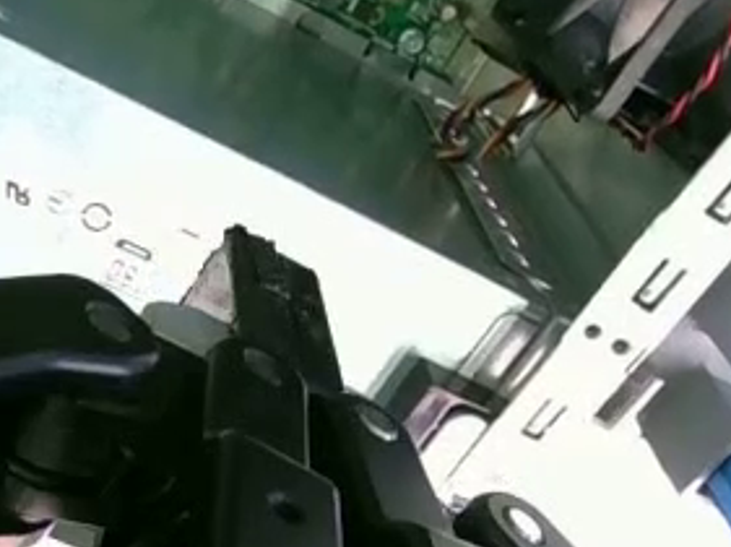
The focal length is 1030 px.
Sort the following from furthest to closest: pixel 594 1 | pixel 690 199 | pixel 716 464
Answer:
1. pixel 716 464
2. pixel 594 1
3. pixel 690 199

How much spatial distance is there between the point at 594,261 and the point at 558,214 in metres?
0.029

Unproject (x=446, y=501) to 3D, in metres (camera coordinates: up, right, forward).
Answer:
(-0.053, 0.018, 0.240)

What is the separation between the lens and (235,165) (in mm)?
213

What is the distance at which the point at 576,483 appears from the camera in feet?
1.518

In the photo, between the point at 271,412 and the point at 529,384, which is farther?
the point at 529,384

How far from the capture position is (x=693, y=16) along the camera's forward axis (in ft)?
0.692

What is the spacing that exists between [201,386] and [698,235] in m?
0.135

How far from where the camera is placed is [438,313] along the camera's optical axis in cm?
23.4

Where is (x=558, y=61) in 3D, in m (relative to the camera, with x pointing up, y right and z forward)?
(0.050, 0.045, 0.264)

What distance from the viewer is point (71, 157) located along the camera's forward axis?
208 mm

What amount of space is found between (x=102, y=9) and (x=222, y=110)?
46 mm

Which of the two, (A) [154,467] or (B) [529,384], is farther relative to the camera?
(B) [529,384]

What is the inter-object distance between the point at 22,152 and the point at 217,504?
14.0 cm

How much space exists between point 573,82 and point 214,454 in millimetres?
183

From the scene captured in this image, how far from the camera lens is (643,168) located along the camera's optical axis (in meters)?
0.249

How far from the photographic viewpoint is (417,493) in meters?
0.112

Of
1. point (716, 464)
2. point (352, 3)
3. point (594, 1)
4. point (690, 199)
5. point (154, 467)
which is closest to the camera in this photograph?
point (154, 467)

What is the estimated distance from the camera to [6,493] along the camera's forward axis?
0.104 m

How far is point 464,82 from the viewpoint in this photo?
359 millimetres

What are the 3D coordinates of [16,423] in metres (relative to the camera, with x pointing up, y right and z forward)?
(-0.015, -0.035, 0.100)

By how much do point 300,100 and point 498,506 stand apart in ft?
0.577
